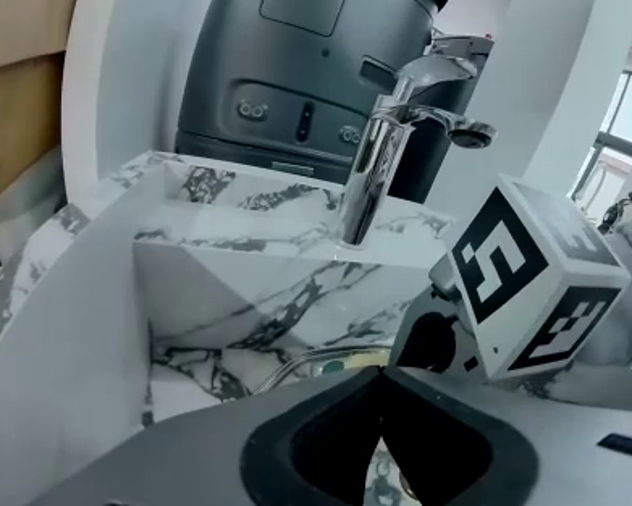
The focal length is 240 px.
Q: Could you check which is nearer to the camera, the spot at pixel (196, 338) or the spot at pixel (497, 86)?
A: The spot at pixel (196, 338).
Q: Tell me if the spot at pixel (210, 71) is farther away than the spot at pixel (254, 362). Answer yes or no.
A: Yes.
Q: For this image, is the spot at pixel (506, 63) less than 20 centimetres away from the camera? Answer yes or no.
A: No.
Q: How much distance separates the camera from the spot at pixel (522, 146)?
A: Around 33.5 centimetres.
